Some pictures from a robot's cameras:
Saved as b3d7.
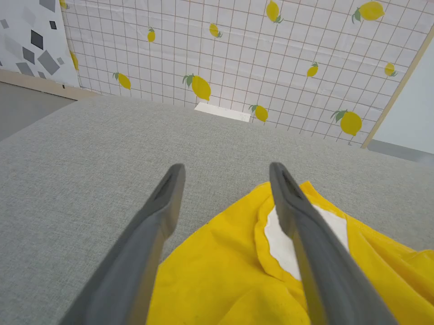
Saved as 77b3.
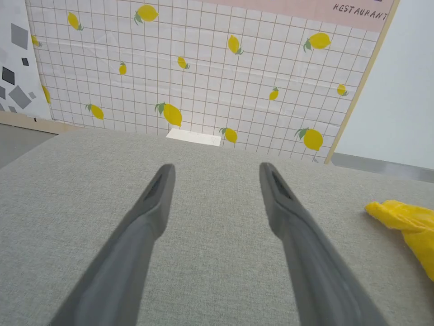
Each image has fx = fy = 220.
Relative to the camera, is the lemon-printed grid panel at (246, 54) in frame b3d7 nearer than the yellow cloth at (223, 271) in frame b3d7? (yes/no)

no

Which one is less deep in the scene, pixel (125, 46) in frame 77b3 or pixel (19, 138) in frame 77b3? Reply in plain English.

Pixel (125, 46) in frame 77b3, by the look of it.

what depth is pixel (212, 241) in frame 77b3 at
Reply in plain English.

Approximately 240 mm.

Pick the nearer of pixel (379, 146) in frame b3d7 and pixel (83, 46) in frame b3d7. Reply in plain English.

Pixel (83, 46) in frame b3d7 is closest.

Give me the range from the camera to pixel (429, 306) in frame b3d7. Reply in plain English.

Its depth is about 144 mm.

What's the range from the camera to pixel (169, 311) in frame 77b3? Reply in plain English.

Depth: 178 mm.

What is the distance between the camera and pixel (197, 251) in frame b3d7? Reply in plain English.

Roughly 185 mm from the viewpoint.

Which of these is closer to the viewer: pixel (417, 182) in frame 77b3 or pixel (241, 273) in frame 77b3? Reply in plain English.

It's pixel (241, 273) in frame 77b3.

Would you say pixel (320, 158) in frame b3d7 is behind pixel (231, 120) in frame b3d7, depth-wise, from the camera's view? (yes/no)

no

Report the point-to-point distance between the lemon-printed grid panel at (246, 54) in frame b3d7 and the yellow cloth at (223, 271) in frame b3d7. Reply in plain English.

770 mm

